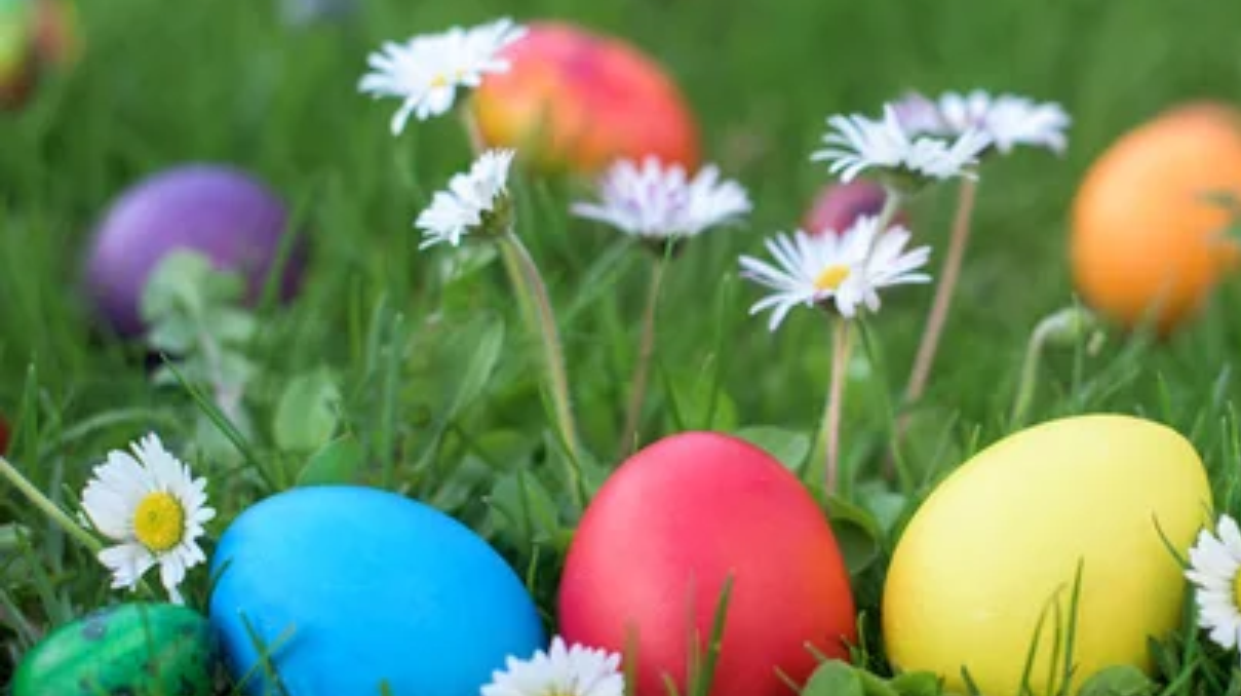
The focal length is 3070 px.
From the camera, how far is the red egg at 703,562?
~49.9 centimeters

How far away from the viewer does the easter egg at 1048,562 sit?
~50.5 centimeters

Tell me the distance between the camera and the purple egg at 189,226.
~67.0 centimeters

